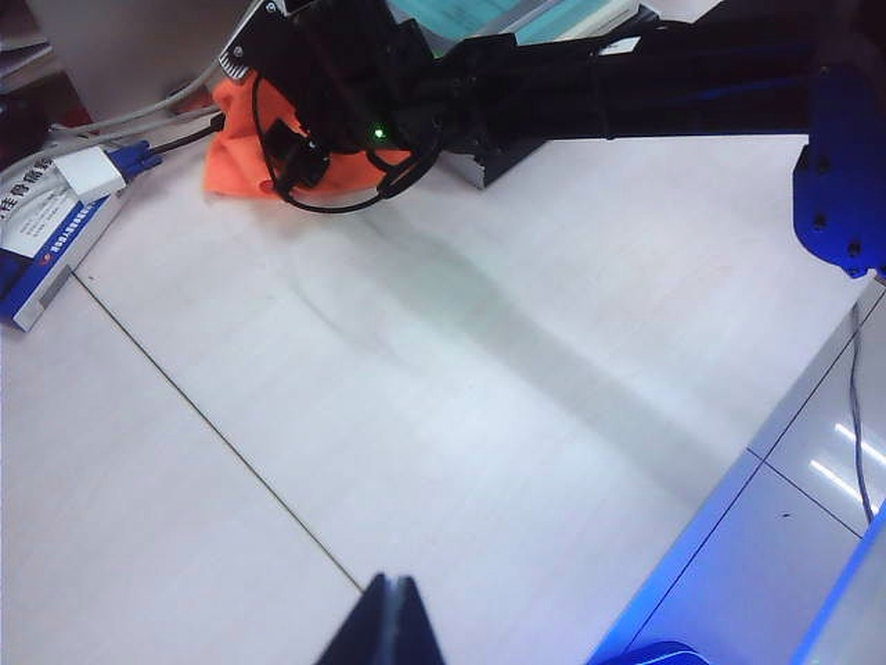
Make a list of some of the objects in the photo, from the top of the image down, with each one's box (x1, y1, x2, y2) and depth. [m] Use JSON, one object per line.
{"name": "orange cloth", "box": [204, 75, 406, 198], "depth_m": 0.562}
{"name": "blue plastic object", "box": [108, 140, 162, 183], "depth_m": 0.555}

